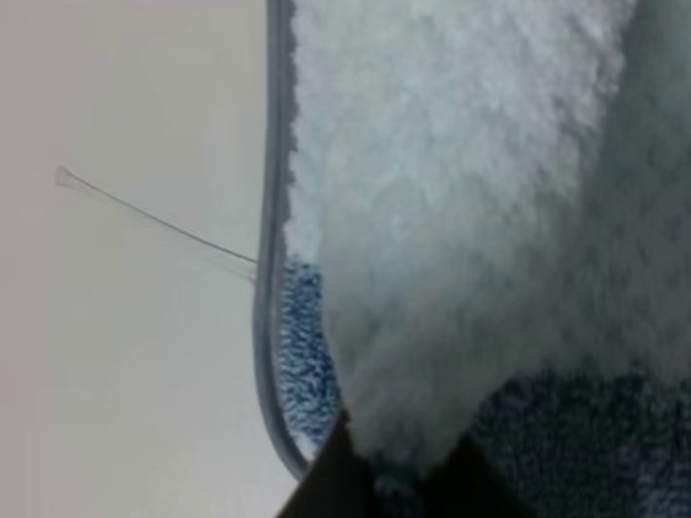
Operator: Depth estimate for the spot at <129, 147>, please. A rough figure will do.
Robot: The depth is 0.23m.
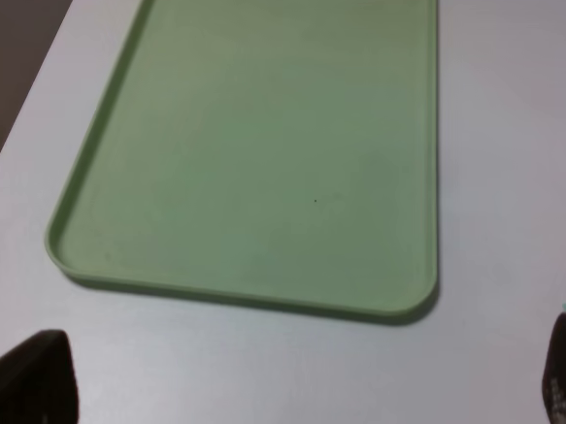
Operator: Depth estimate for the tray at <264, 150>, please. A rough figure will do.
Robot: The depth is 0.47m.
